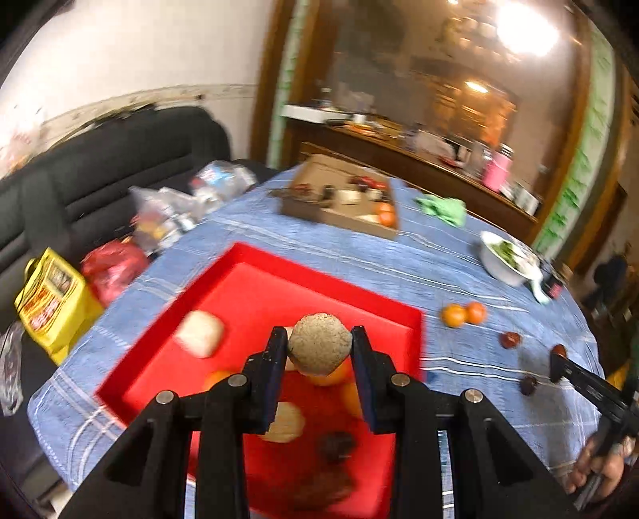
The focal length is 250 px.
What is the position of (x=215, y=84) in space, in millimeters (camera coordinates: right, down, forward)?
(-592, -1055, 1018)

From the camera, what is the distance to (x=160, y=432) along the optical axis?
4.8 centimetres

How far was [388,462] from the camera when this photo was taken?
6.01 inches

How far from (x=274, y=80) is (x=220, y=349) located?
1.422 meters

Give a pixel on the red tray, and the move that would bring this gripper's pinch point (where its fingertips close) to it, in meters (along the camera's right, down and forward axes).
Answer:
[255,279], offset (-0.075, -0.022, 0.155)

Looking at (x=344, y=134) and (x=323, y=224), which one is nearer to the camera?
(x=323, y=224)

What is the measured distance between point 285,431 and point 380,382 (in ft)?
0.366

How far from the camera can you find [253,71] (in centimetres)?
116.2

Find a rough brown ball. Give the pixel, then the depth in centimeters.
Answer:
(320, 344), 10.4 centimeters

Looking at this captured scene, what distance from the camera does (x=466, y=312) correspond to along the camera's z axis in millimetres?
298

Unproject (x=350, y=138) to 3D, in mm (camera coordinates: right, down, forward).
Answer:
(129, -540, 908)

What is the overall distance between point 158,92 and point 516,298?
5.058 ft

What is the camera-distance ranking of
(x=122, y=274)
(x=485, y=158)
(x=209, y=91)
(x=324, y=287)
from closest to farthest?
1. (x=324, y=287)
2. (x=122, y=274)
3. (x=485, y=158)
4. (x=209, y=91)

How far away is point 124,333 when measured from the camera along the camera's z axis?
17.8 centimetres

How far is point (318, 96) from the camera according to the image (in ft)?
3.529

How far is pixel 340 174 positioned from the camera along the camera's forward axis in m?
0.606

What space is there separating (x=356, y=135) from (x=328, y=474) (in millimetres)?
1027

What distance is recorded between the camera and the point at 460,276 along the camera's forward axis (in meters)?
0.377

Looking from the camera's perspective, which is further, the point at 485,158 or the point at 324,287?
the point at 485,158
